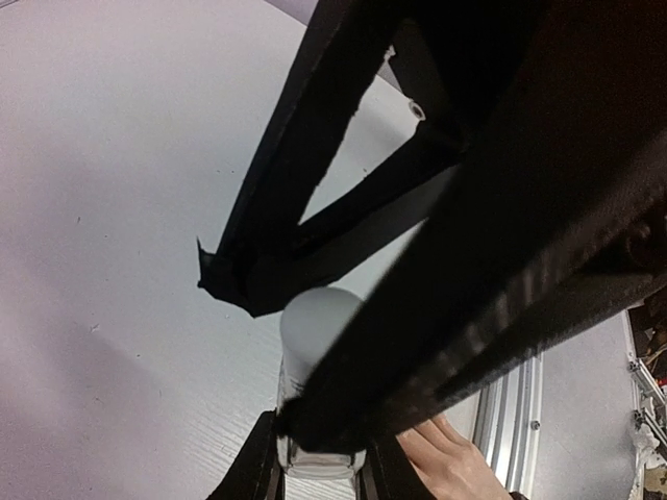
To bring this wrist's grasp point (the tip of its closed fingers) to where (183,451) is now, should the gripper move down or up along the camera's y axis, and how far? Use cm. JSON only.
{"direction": "down", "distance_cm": 7.1}

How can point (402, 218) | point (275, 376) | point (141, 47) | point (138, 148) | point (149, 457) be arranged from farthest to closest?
point (141, 47), point (138, 148), point (275, 376), point (149, 457), point (402, 218)

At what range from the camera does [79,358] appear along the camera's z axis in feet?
0.553

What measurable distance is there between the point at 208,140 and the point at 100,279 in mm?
159

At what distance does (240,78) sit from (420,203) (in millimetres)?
353

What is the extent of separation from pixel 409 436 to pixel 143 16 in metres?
0.524

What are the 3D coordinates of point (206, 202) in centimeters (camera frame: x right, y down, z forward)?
(-9.2, -3.2, 26.7)

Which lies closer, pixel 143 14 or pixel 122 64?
pixel 122 64

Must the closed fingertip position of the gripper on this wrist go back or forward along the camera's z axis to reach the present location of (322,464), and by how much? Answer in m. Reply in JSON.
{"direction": "back", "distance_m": 0.025}

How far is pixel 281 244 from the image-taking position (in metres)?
0.067

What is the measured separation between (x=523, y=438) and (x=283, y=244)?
0.374m

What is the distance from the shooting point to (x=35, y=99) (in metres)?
0.224

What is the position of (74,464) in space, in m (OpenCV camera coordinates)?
(-0.140, 0.123, 0.137)

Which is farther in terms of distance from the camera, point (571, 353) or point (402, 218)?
point (571, 353)

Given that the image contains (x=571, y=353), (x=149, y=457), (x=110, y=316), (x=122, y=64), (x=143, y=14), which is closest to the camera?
(x=149, y=457)

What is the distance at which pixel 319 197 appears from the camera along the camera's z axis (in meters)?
0.339

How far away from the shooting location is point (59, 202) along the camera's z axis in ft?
0.668

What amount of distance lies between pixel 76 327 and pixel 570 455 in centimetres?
53.1

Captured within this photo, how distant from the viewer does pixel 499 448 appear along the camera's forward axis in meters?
0.274

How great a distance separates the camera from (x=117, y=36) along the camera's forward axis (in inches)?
12.02

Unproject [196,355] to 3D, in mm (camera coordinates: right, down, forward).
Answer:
(-81, 71, 208)

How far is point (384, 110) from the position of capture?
0.481m

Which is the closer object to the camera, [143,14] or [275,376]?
[275,376]

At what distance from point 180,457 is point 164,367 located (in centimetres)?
5.7

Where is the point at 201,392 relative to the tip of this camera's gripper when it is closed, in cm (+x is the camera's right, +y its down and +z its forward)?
(-7.6, 4.0, 10.4)

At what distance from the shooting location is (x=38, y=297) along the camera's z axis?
17.0cm

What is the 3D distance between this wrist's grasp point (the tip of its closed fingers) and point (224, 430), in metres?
0.133
